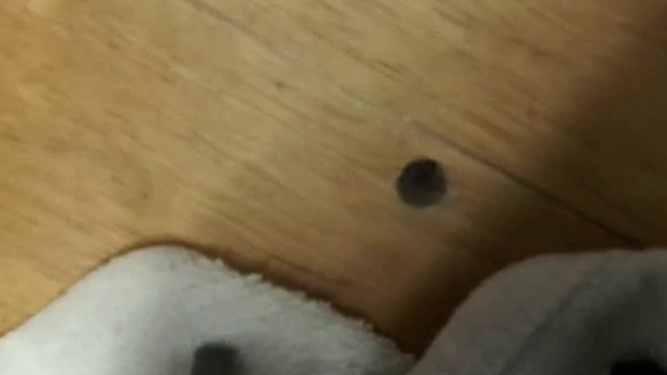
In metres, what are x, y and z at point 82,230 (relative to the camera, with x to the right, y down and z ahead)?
(-0.049, 0.008, 0.163)

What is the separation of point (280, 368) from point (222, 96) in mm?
53

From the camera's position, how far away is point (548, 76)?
0.153 m

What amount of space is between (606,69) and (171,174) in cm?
8.0

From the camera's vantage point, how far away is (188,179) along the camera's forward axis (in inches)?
6.30

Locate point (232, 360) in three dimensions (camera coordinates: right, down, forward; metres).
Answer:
(-0.018, 0.032, 0.151)

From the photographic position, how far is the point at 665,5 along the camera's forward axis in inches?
5.91

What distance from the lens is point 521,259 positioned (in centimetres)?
15.9

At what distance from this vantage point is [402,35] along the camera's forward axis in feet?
0.503

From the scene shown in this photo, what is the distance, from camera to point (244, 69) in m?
0.156

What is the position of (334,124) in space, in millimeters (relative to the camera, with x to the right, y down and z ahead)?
(0, -11, 157)

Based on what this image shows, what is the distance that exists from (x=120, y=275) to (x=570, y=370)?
0.283ft

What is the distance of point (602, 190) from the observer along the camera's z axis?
156mm

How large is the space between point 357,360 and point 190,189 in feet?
0.150

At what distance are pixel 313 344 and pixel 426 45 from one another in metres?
0.059

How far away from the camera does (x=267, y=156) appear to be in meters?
0.158

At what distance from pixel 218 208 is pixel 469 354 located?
5.4 cm

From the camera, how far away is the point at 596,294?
0.153m
